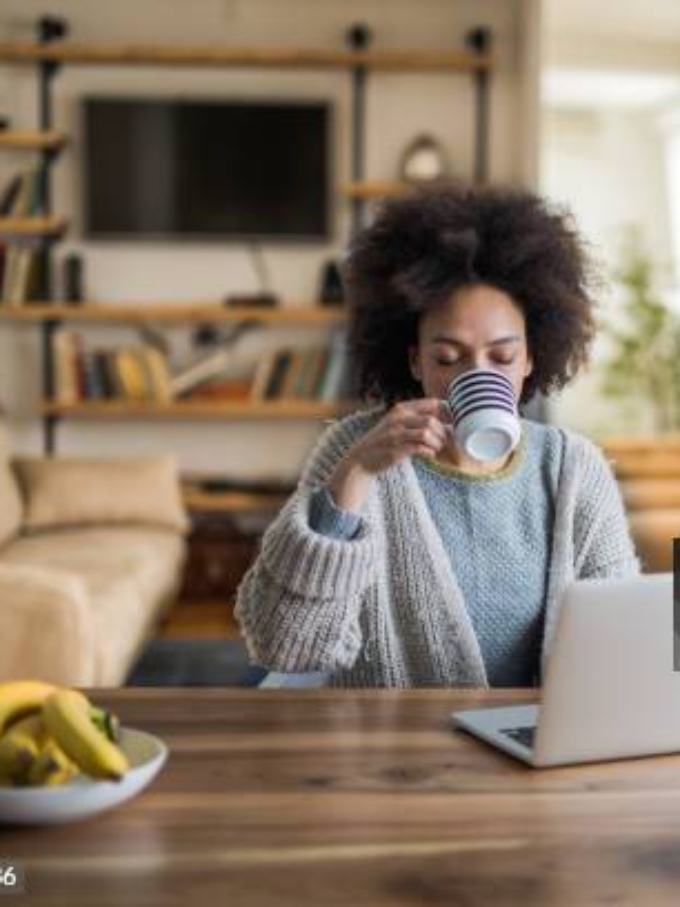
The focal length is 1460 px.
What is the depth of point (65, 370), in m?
5.70
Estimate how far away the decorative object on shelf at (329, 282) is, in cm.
578.1
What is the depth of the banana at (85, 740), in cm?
119.2
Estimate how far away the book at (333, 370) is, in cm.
579.3
